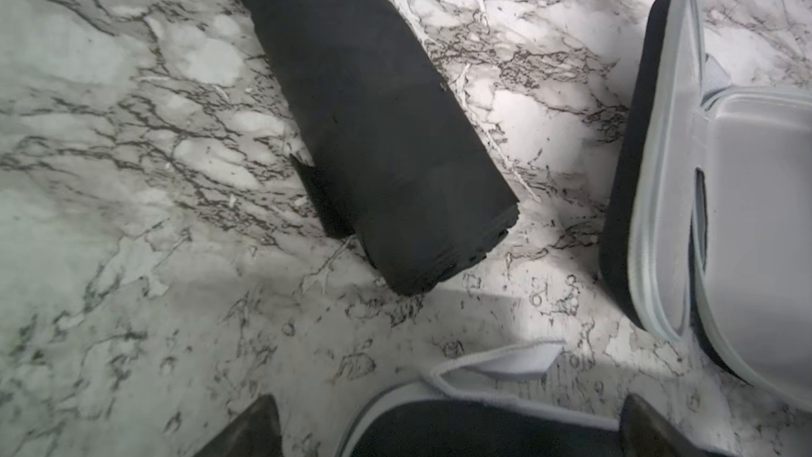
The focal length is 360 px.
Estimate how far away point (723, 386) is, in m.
0.186
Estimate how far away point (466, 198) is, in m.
0.129
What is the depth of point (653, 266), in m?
0.128
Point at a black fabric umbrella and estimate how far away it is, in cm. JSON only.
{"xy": [403, 182], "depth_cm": 12.4}
